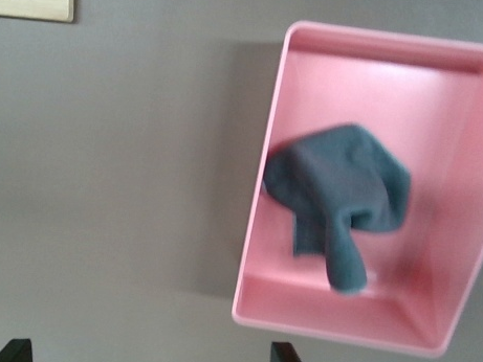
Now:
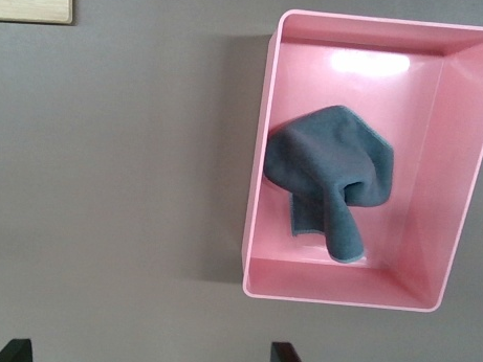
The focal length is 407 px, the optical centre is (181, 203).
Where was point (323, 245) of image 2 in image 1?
[324, 271]
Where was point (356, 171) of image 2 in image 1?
[364, 197]
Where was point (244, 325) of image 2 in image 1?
[238, 342]
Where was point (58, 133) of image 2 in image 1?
[55, 135]
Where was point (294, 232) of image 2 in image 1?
[296, 253]
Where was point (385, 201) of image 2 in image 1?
[397, 228]
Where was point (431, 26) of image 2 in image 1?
[460, 47]
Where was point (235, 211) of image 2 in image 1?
[234, 227]
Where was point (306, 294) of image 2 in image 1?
[300, 323]
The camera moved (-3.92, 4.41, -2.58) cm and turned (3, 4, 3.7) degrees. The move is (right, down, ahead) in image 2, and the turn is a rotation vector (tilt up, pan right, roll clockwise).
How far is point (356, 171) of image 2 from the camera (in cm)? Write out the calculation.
Same point in image 1: (364, 197)
Lens distortion: small
Without the rotation = (364, 197) rotated by (-3, -4, -3.7) degrees = (331, 208)
Parallax in y = 208 - 171 = 37 px
Pixels from centre = 208 - 203 = 5 px
Depth = (focal length * move down - pixels from centre * move ahead) / parallax = (407 * 4.41 - 5 * (-2.58)) / 37 = (1794.87 - (-12.9)) / 37 = 1807.77 / 37 = 48.9 cm
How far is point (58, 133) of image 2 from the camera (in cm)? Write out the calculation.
Same point in image 1: (55, 135)
Lens distortion: small
Without the rotation = (55, 135) rotated by (-3, -4, -3.7) degrees = (21, 165)
Parallax in x = 21 - 58 = -37 px
Pixels from centre = 21 - 181 = -160 px
Depth = (focal length * move right - pixels from centre * move ahead) / parallax = (407 * (-3.92) - (-160) * (-2.58)) / (-37) = (-1595.44 - 412.8) / (-37) = -2008.24 / (-37) = 54.3 cm
